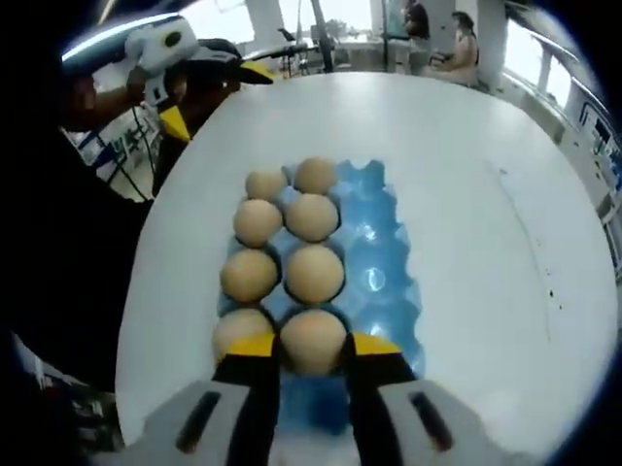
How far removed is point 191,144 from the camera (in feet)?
1.220

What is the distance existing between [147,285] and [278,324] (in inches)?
8.36

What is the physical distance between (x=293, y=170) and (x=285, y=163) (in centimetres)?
7.2

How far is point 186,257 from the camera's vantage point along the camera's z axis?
21.1cm

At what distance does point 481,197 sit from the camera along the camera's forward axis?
19.3 cm

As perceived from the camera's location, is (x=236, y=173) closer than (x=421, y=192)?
No

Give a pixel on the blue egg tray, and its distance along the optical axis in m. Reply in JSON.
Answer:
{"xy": [374, 282], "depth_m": 0.142}

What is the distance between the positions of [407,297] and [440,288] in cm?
5.9

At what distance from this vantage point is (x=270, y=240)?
15.1 centimetres

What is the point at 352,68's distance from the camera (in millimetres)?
1977

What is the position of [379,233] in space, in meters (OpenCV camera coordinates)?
(0.054, -0.004, 0.160)

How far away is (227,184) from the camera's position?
10.32 inches

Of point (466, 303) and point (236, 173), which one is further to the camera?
point (236, 173)

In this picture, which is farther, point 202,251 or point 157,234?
point 157,234

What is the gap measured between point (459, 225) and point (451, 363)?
140 mm

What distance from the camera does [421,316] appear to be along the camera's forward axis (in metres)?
0.144

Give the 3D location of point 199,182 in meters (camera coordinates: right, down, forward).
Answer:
(-0.181, -0.091, 0.282)

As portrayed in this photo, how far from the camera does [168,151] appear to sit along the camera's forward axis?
0.806m
